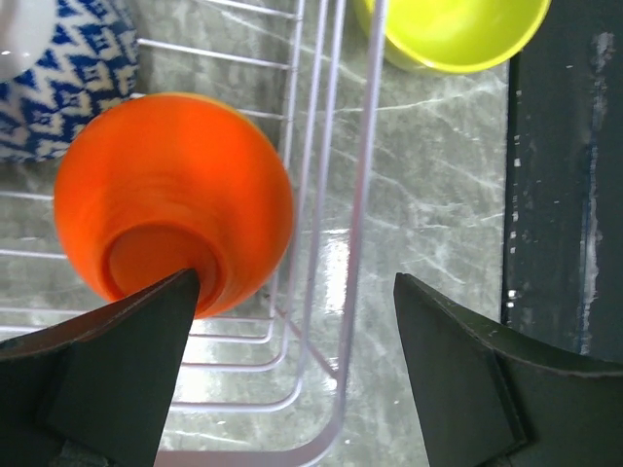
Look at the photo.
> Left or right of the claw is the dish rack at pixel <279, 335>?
I'm going with left.
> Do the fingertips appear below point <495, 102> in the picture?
Yes.
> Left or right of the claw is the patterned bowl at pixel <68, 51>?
I'm going with left.
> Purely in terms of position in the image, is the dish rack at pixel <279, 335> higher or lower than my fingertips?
The dish rack at pixel <279, 335> is lower in the image.
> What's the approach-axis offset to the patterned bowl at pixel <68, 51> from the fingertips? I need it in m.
Around 0.082 m to go.
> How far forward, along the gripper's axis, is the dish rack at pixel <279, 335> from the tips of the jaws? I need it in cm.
Approx. 2.8 cm.
